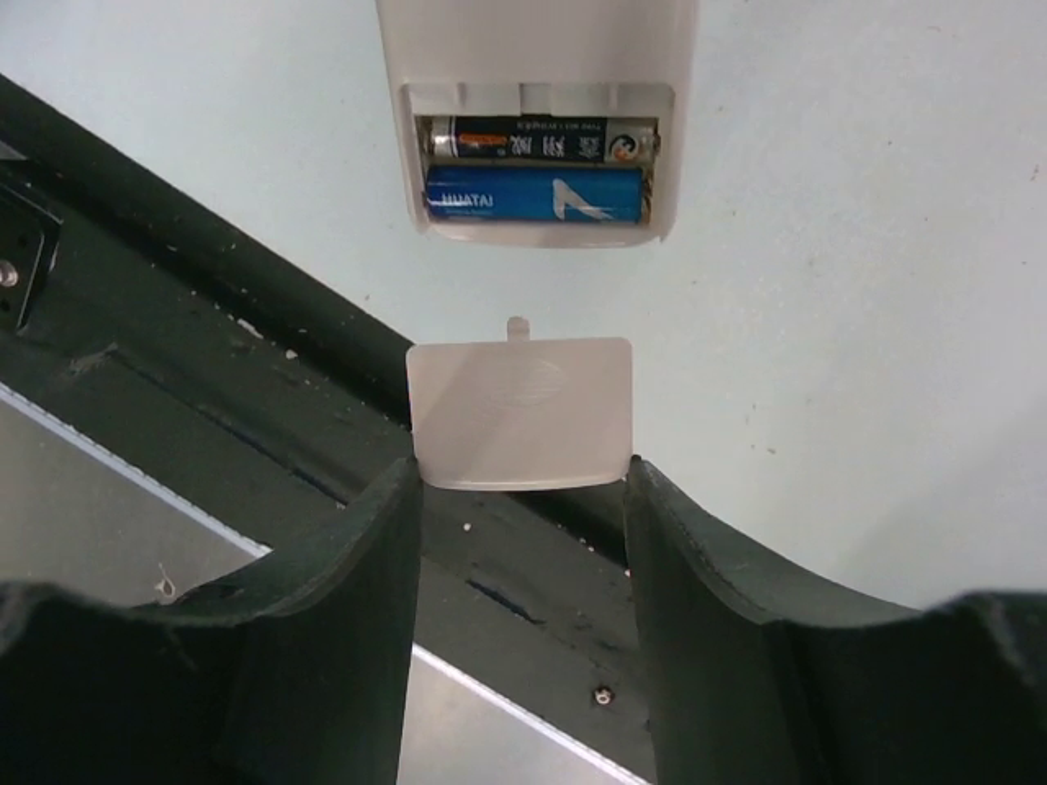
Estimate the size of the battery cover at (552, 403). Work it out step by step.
Real size ≈ 5.1 cm
Edge pixels: (411, 403), (632, 403)
Size in the image = 632 − 411 = 221 px
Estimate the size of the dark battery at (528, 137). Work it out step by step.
Real size ≈ 4.2 cm
Edge pixels: (429, 134), (658, 142)
Size in the image = √((658 − 429)² + (142 − 134)²) = 229 px
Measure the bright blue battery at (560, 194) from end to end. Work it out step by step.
Real size ≈ 4.2 cm
Edge pixels: (426, 192), (641, 196)
Size in the image = √((641 − 426)² + (196 − 192)²) = 215 px
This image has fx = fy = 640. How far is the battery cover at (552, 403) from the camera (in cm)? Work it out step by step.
Distance from the camera = focal length × real size / size in the image = 640 × 5.1 / 221 = 14.8 cm
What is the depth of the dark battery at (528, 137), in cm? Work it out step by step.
Distance from the camera = focal length × real size / size in the image = 640 × 4.2 / 229 = 11.7 cm
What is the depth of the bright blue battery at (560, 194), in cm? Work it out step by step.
Distance from the camera = focal length × real size / size in the image = 640 × 4.2 / 215 = 12.5 cm
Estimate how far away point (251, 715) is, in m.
0.059
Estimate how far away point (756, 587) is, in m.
0.074
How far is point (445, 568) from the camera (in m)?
0.361
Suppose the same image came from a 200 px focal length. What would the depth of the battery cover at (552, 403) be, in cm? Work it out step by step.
Distance from the camera = focal length × real size / size in the image = 200 × 5.1 / 221 = 4.6 cm
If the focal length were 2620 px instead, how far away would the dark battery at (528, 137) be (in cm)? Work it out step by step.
Distance from the camera = focal length × real size / size in the image = 2620 × 4.2 / 229 = 48.1 cm
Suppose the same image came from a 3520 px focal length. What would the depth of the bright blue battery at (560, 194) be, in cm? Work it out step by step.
Distance from the camera = focal length × real size / size in the image = 3520 × 4.2 / 215 = 68.8 cm
